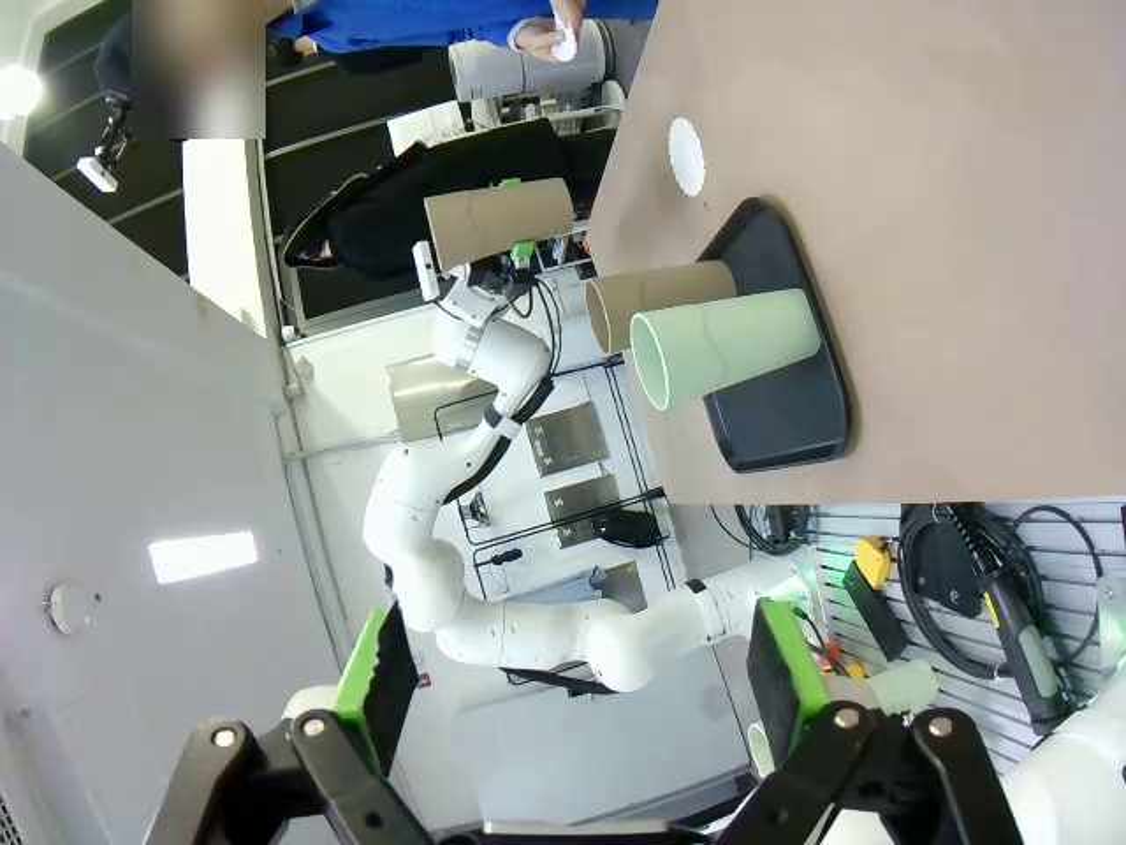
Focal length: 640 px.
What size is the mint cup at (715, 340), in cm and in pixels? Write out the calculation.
Actual span ≈ 16.6 cm
Edge pixels: (637, 366), (809, 309)
Apparent span = sqrt((809 - 637)^2 + (366 - 309)^2) = 181 px
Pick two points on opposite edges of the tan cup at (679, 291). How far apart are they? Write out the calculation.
Actual span ≈ 16.4 cm
Edge pixels: (591, 320), (728, 275)
Apparent span = sqrt((728 - 591)^2 + (320 - 275)^2) = 144 px
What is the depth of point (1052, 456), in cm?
30.9
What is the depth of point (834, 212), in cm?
46.7
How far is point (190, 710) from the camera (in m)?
1.994
